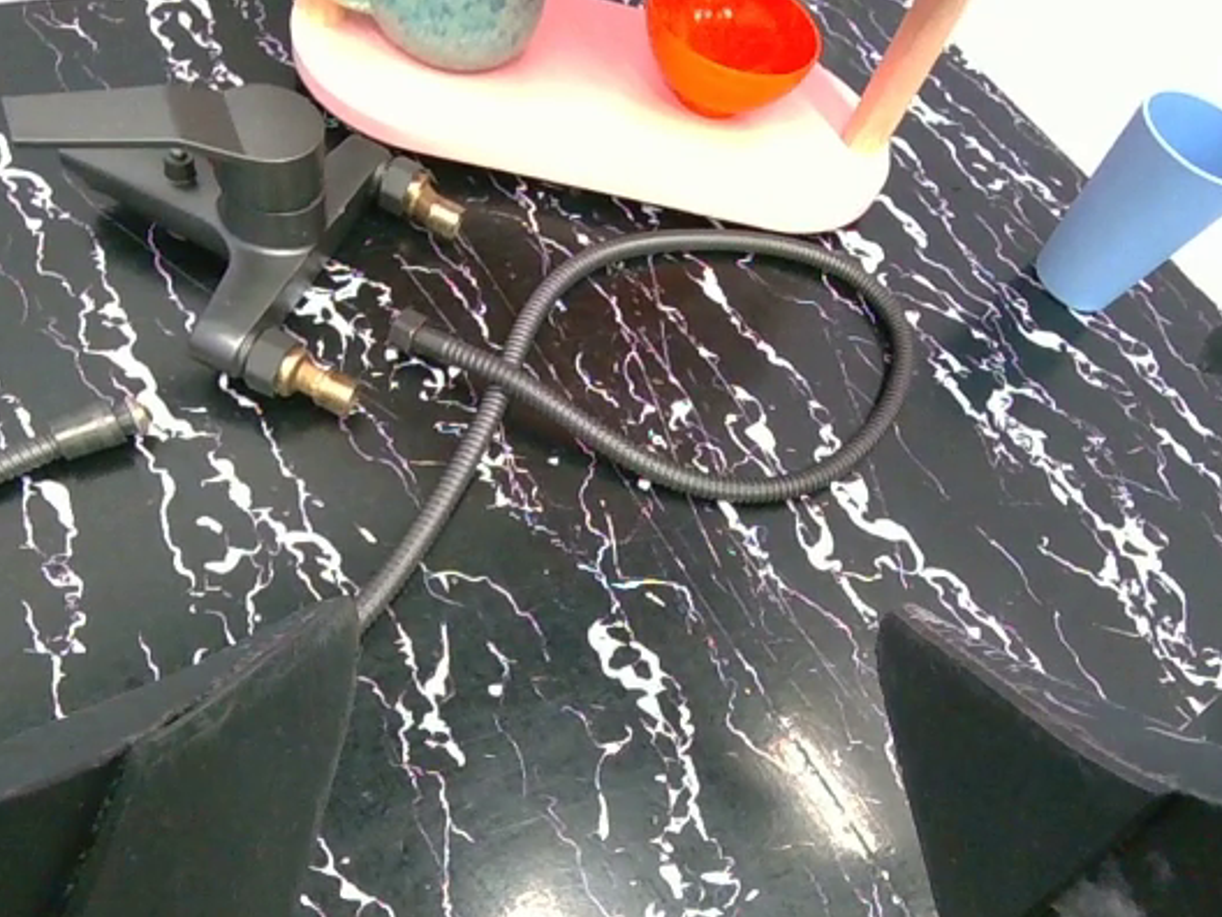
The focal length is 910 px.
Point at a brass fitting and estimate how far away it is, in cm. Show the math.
Location: (304, 373)
Opposite edges: (281, 368), (358, 394)
Apparent size = √((358 - 281)² + (394 - 368)²) = 81 px
True size ≈ 3.7 cm
Depth = focal length · true size / apparent size = 910 · 3.7 / 81 = 41.6 cm
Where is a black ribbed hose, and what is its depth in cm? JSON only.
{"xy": [410, 336], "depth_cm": 45.8}
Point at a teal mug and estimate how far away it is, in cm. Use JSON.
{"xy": [457, 3], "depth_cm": 50.0}
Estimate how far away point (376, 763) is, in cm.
37.5
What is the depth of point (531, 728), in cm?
39.8
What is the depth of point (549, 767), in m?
0.392
